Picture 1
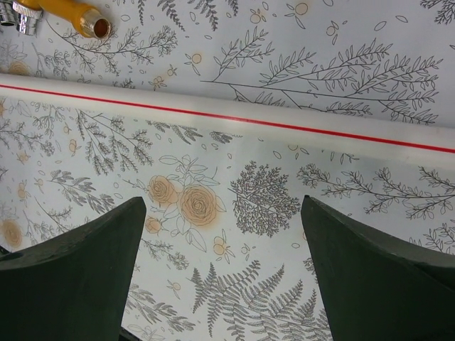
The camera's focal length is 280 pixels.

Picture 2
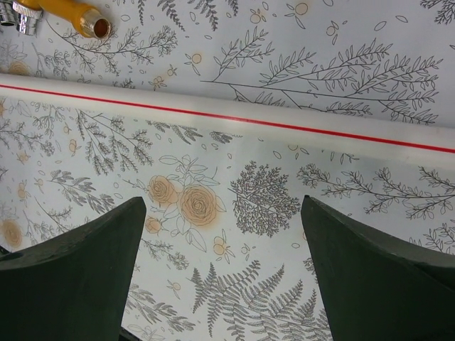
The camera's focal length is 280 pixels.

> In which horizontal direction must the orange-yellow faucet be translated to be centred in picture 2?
right
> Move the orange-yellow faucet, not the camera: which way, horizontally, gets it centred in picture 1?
right
